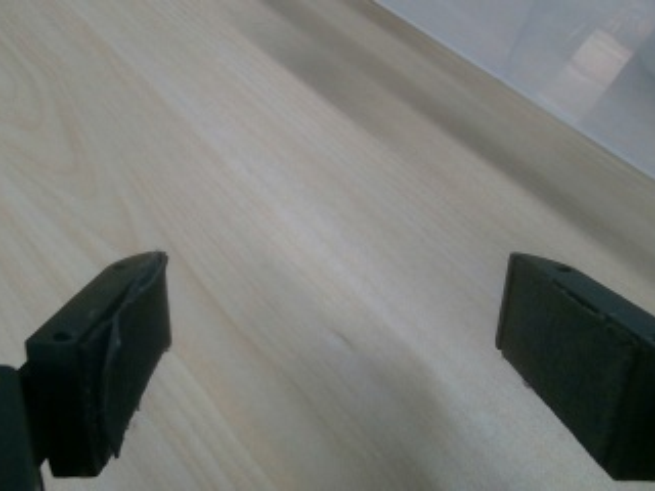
Tell me if point <15, 299> is nearer to the camera than 0.07 m.
Options: No | Yes
No
Would point <437, 164> be more than 0.083 m from the camera in this shot?
Options: No | Yes
Yes
Work out how far point <281, 399> is from the camera's viewpoint.
Options: 0.24 m | 0.13 m | 0.43 m | 0.77 m
0.13 m
Work out how far point <363, 348> is from the camera's viewpoint.
Options: 0.28 m | 0.14 m
0.14 m
Given point <494, 70> and point <592, 273>, return the one farther from the camera.
Options: point <592, 273> | point <494, 70>
point <494, 70>
What depth does the camera see point <396, 424> at?
Options: 0.29 m | 0.13 m
0.13 m
